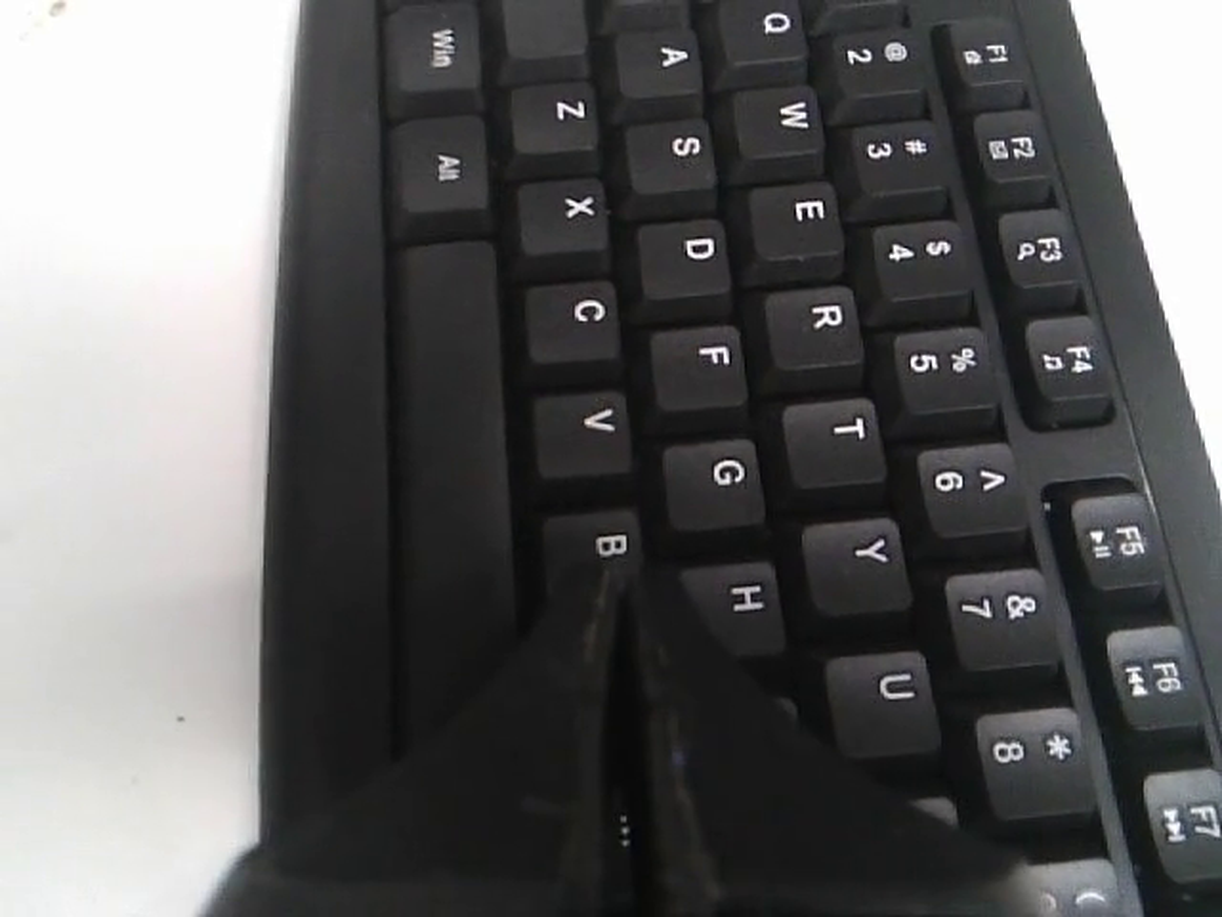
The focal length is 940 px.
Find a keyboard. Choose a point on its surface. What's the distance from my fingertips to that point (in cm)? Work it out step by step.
Where the fingertips would meet: pixel (621, 684), depth ≈ 12.0 cm
Keyboard: pixel (760, 297), depth ≈ 15.1 cm
Forward = object depth - fingertip depth = 15.1 - 12.0 = 3.1 cm
Right of the fingertips ≈ 2.3 cm
Down from the fingertips ≈ -5.3 cm
Total distance = √(forward² + right² + down²) = √(3.1² + 2.3² + (-5.3)²) = 6.6 cm
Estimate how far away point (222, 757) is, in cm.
14.7
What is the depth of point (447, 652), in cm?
13.5
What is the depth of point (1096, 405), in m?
0.15
